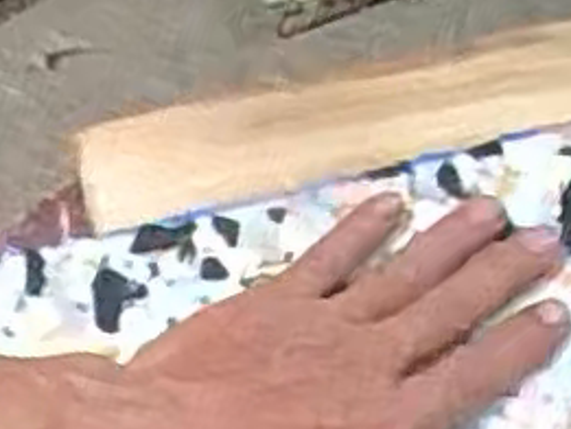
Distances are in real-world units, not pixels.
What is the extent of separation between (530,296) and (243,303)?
0.329 feet

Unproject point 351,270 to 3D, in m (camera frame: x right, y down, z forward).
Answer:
(0.023, 0.020, 0.468)

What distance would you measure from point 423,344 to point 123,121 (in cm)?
14.8

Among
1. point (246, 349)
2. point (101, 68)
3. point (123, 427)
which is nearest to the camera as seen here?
point (123, 427)

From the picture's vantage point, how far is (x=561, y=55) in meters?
0.519

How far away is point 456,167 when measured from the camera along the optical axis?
0.494 metres

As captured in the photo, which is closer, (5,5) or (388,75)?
(388,75)

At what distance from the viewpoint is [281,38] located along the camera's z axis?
25.58 inches

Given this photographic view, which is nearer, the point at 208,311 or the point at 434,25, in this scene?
the point at 208,311

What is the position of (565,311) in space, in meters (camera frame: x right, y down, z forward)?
(0.099, 0.034, 0.467)

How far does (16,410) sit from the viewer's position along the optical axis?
37.6 cm

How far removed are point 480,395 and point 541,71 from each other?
0.454 feet

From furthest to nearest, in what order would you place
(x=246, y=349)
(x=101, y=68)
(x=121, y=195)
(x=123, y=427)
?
(x=101, y=68), (x=121, y=195), (x=246, y=349), (x=123, y=427)

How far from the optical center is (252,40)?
0.656m

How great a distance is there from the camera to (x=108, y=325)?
0.472 meters

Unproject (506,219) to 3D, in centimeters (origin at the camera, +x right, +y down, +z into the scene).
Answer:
(8.0, 0.2, 48.3)

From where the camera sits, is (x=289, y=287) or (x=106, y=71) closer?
(x=289, y=287)

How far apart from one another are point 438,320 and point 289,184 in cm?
8.1

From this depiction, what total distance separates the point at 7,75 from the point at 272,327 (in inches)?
10.33

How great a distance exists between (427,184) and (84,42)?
0.239 meters

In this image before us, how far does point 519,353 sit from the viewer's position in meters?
0.456

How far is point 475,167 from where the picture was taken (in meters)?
0.496

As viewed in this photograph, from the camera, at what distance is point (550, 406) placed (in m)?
0.454
